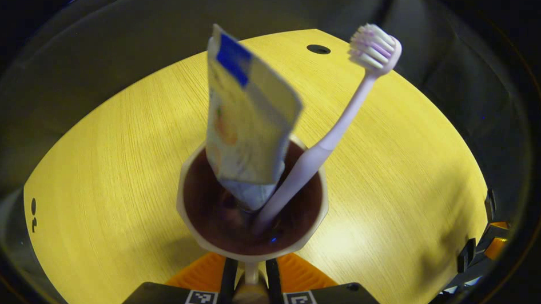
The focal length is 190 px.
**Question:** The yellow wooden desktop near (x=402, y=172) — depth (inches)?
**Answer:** 8.1 in

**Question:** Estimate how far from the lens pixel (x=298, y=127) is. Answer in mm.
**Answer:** 232 mm

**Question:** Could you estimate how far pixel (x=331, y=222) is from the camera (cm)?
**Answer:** 17.5 cm

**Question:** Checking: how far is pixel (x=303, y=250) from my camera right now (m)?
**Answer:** 0.160 m

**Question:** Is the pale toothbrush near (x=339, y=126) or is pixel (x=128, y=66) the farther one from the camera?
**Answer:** Pixel (x=128, y=66)

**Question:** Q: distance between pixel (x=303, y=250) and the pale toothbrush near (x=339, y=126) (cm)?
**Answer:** 14.6 cm

